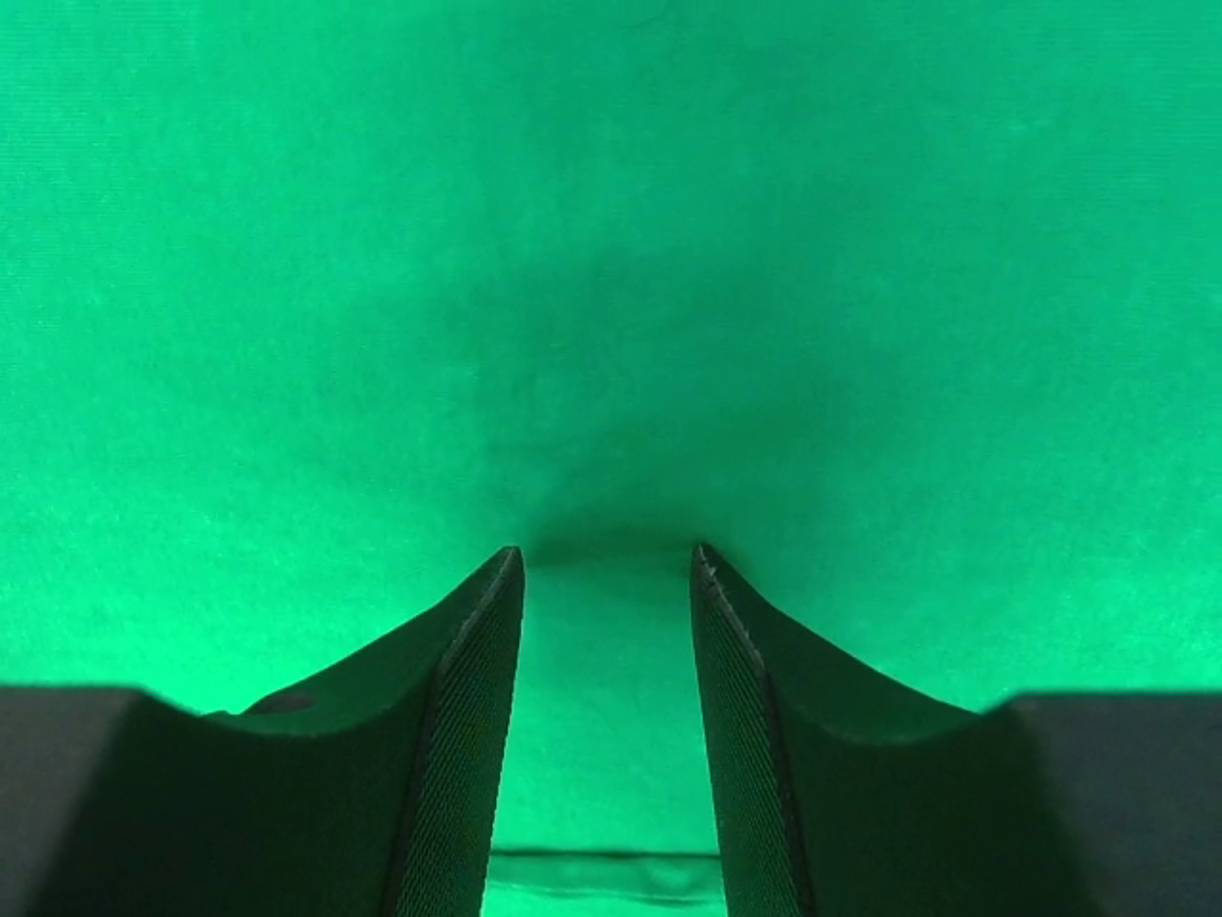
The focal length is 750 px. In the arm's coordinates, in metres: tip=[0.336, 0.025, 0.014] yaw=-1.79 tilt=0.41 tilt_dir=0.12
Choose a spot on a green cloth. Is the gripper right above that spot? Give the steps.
Green cloth: at (388, 291)
Where the gripper would land: (606, 555)
Error right in the picture ≈ -0.037 m
Error up in the picture ≈ 0.053 m
Picture right, in the arm's axes = (cos(yaw), sin(yaw)) = (cos(-1.79), sin(-1.79)) = (-0.217, -0.976)
Picture up, in the arm's axes = (-sin(yaw), cos(yaw)) = (0.976, -0.217)
Move = error right × picture right + error up × picture up = -0.037 × (-0.217, -0.976) + 0.053 × (0.976, -0.217) = (0.060, 0.025) m
Goal = tip + move = (0.336, 0.025) + (0.060, 0.025) = (0.396, 0.050) m
Distance to move = √(0.060² + 0.025²) = 0.065 m
Lined up (within 0.02 m)? 0.065 ≥ 0.02, so no
